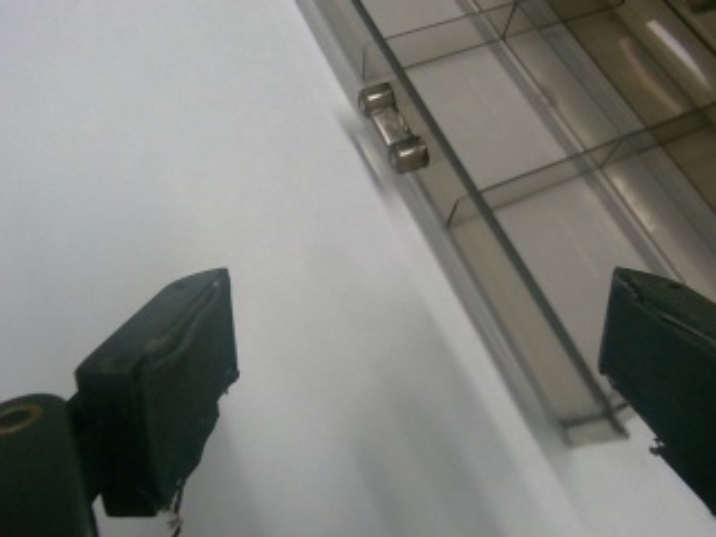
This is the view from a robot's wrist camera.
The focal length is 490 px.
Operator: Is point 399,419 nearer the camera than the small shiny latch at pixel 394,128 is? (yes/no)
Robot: Yes.
